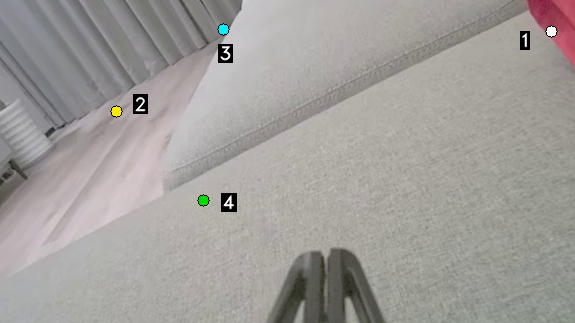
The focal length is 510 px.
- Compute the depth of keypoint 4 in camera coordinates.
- That's 1.3 feet.
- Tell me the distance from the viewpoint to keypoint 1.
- About 1.0 feet from the camera.
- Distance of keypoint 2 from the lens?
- About 11.1 feet.
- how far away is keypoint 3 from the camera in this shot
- Keypoint 3 sits about 12.2 feet away.
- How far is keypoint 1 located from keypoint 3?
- Somewhere around 11.7 feet.
